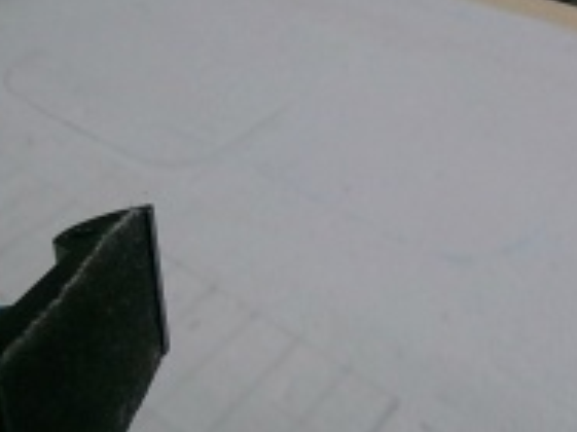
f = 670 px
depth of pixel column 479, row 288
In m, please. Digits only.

0.234

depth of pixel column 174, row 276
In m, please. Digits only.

0.248

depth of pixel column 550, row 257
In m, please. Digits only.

0.242

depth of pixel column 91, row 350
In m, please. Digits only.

0.081

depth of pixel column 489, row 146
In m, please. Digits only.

0.294

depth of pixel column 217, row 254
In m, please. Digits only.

0.255

